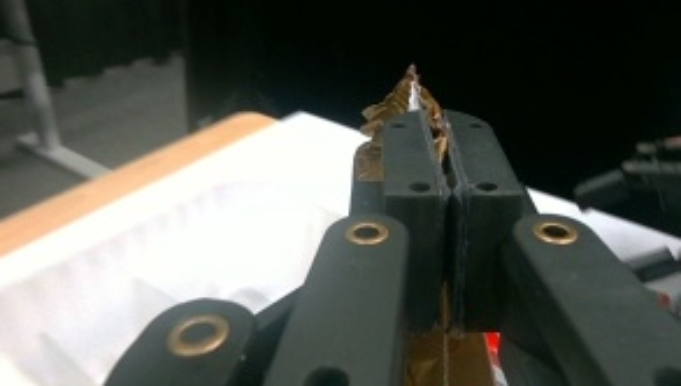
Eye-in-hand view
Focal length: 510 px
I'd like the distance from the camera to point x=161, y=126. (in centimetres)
Close to 205.7 cm.
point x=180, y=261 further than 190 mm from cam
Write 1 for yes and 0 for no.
1
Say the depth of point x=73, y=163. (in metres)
Point x=73, y=163 sits about 1.760 m away.
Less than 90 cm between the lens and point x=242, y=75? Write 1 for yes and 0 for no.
0
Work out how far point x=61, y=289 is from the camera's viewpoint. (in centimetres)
Around 28.4 cm.
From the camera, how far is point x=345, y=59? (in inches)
That's 46.4 in.
